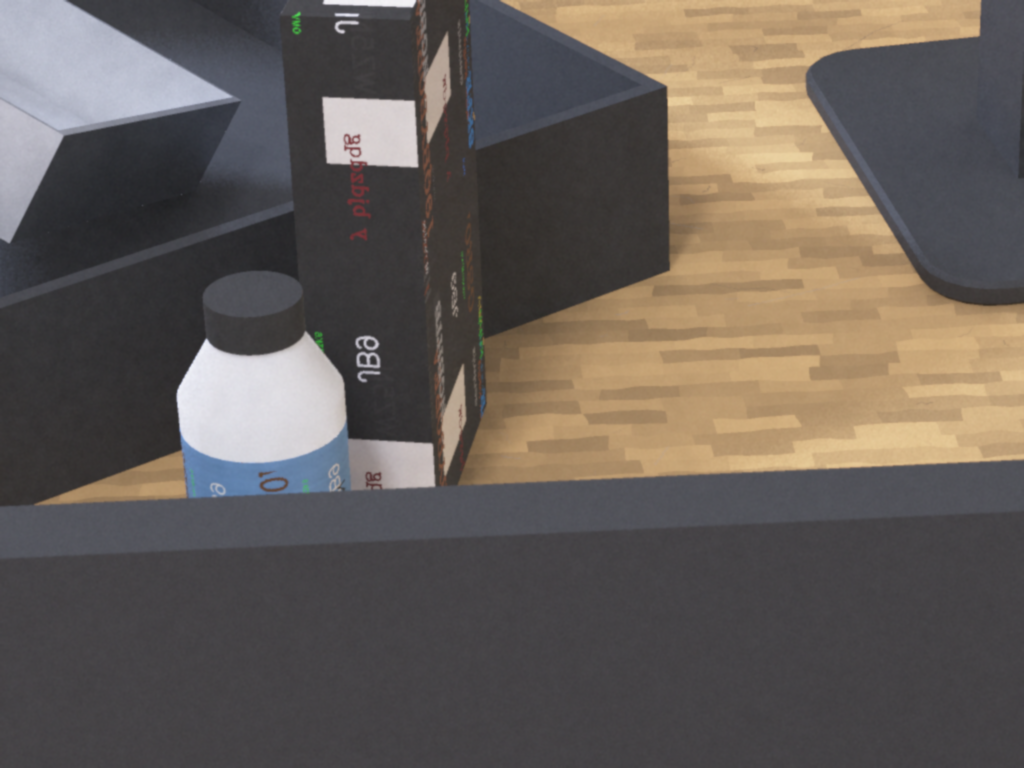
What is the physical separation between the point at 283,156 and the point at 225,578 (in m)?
0.680

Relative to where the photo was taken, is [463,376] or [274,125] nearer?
[463,376]

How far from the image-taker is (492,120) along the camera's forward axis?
4.228 ft

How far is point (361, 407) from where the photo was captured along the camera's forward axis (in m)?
1.048

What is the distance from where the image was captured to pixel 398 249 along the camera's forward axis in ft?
3.340

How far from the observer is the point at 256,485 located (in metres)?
0.994

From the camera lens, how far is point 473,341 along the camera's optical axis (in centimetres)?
111.3

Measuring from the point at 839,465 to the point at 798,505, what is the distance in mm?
447

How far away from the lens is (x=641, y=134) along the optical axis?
1195 millimetres

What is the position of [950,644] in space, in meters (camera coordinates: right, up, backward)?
(0.089, -0.053, -0.669)

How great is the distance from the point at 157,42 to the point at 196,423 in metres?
0.468

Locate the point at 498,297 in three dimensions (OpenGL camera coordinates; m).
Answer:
(-0.005, 0.031, -1.185)

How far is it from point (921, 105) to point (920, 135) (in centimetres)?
2.9

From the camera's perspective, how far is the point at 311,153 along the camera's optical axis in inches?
39.64

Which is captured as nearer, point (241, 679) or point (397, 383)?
point (241, 679)

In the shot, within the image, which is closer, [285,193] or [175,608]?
[175,608]

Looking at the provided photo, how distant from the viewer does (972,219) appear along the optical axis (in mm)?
1237
